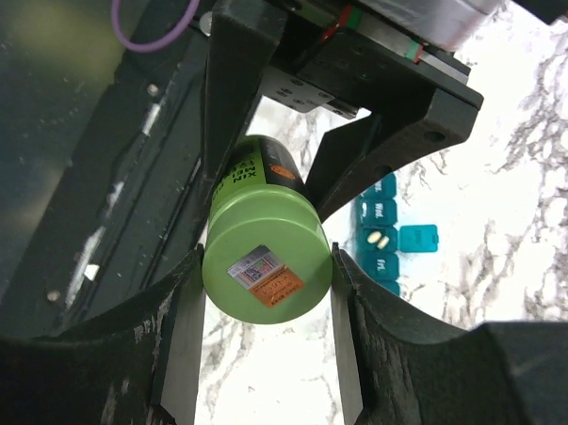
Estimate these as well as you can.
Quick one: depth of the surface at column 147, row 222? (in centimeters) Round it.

roughly 39 centimeters

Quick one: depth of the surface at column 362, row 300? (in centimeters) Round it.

roughly 9 centimeters

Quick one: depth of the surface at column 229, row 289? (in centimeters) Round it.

roughly 14 centimeters

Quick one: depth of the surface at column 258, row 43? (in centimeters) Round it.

roughly 12 centimeters

